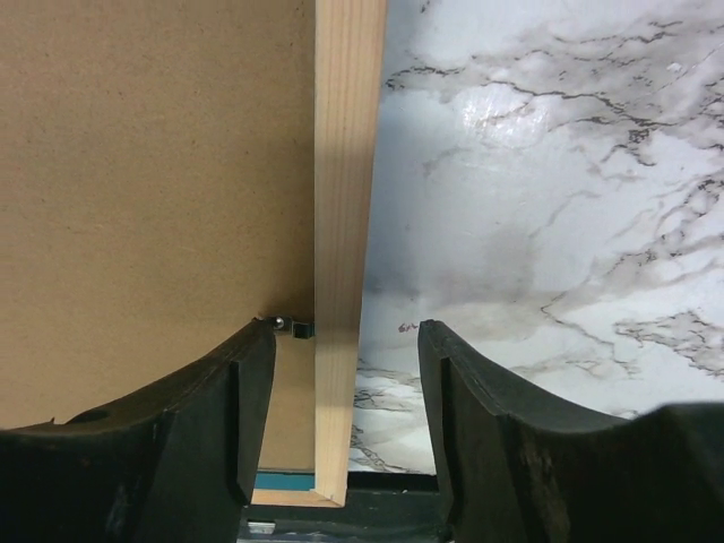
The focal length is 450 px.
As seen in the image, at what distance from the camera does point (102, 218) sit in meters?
0.134

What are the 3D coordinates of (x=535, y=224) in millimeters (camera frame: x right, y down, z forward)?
(55, -16, 142)

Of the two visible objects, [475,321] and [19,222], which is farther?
[475,321]

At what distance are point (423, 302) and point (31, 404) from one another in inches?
6.79

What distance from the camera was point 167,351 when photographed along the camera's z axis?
0.167m

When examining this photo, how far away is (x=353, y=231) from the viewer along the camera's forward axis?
0.121m

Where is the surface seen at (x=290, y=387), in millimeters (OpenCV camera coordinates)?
(-30, 45, 178)

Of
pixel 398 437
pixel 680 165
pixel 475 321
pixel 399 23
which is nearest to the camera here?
pixel 399 23

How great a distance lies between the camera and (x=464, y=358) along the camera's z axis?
10.6 centimetres

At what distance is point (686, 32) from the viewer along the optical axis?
108 millimetres

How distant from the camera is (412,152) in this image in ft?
0.419

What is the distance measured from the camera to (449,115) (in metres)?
0.121

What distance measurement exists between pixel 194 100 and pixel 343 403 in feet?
0.367

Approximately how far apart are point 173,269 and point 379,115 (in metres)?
0.082

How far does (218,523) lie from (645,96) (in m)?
0.147

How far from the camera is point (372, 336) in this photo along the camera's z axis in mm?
173

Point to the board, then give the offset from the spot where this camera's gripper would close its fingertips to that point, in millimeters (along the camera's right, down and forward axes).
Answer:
[148, 170], offset (-55, -49, -24)

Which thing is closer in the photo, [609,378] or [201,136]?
[201,136]
